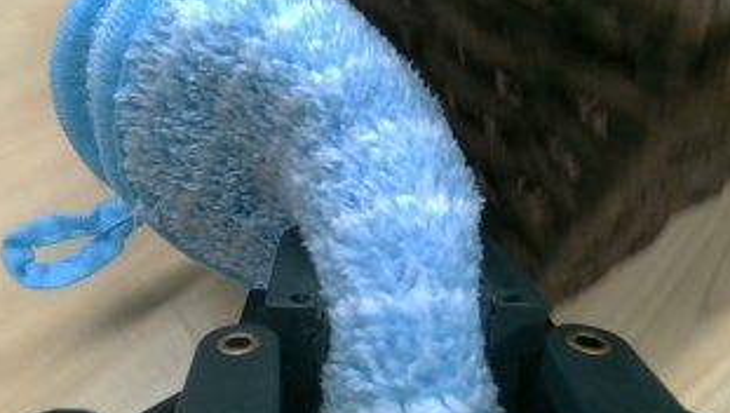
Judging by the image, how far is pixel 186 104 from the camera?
0.287 feet

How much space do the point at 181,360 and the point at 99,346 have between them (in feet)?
0.088

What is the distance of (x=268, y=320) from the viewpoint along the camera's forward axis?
73 millimetres

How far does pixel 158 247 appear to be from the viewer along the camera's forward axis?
0.549 feet

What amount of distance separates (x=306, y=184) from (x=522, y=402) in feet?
0.154

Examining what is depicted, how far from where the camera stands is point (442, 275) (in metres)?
0.074

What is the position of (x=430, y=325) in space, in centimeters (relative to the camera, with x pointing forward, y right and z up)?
(7.1, 0.9, -1.7)

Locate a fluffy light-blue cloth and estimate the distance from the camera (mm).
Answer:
(325,165), 78 mm

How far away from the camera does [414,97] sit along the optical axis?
0.082 metres

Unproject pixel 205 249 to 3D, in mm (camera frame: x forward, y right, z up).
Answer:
(114, -36, -10)

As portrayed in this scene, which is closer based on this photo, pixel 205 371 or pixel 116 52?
pixel 205 371

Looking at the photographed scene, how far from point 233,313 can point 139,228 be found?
47mm

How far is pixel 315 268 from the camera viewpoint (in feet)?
0.258

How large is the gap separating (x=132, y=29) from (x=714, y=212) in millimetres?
190

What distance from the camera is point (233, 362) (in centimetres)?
6.5

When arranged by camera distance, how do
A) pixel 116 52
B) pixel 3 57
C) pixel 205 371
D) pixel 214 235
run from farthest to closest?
pixel 3 57, pixel 214 235, pixel 116 52, pixel 205 371

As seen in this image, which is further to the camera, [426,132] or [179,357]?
[179,357]

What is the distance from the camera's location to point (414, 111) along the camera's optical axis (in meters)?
0.081
